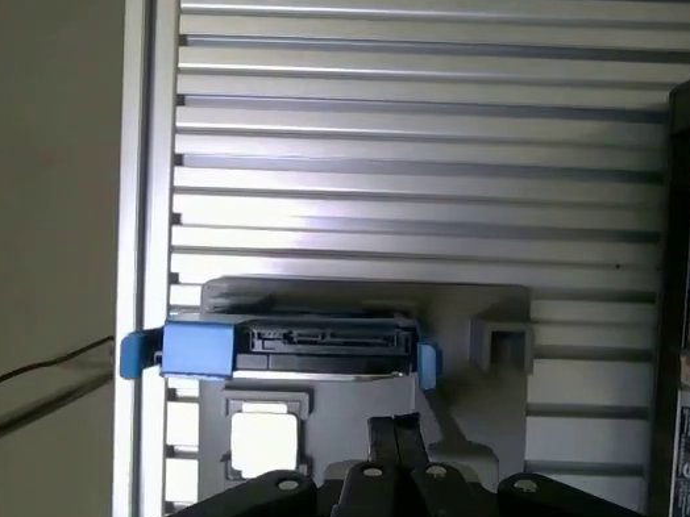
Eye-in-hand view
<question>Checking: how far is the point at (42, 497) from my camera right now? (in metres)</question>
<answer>Roughly 1.14 metres from the viewpoint.</answer>
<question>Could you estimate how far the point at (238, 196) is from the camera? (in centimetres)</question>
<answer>I'd estimate 35 centimetres.</answer>
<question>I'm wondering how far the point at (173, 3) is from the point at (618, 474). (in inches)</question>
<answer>It comes to 17 inches.</answer>
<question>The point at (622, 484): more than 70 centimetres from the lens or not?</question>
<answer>no</answer>
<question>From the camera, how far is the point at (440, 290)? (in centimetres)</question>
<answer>35 centimetres.</answer>
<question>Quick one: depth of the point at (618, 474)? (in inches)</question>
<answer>It's 13 inches away.</answer>
